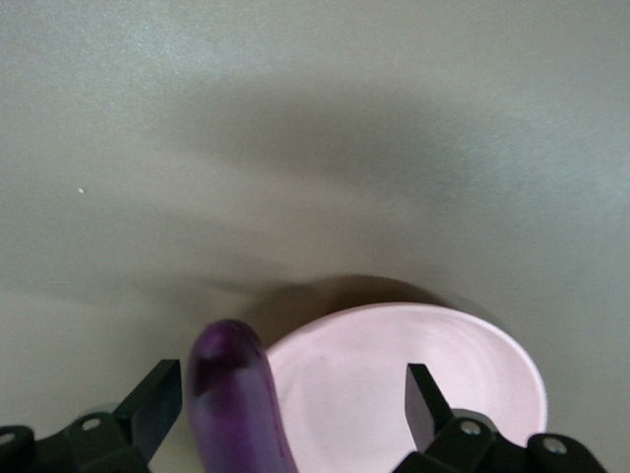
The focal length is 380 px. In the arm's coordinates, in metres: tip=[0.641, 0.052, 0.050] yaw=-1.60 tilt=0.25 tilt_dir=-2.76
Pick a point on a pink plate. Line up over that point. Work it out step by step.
Pink plate: pixel (338, 369)
Spot straight below the gripper: (291, 343)
Error right in the image ≈ 0.027 m
Error up in the image ≈ -0.033 m
Image right, in the arm's axes = (cos(yaw), sin(yaw)) = (cos(-1.60), sin(-1.60)) = (-0.029, -1.000)
Image up, in the arm's axes = (-sin(yaw), cos(yaw)) = (1.000, -0.029)
Move = error right × image right + error up × image up = 0.027 × (-0.029, -1.000) + (-0.033) × (1.000, -0.029) = (-0.034, -0.026) m
New position = tip + move = (0.641, 0.052) + (-0.034, -0.026) = (0.607, 0.026) m
Length of the move = √((-0.034)² + (-0.026)²) = 0.043 m
Already lined up (within 0.02 m)? 0.043 ≥ 0.02, so no
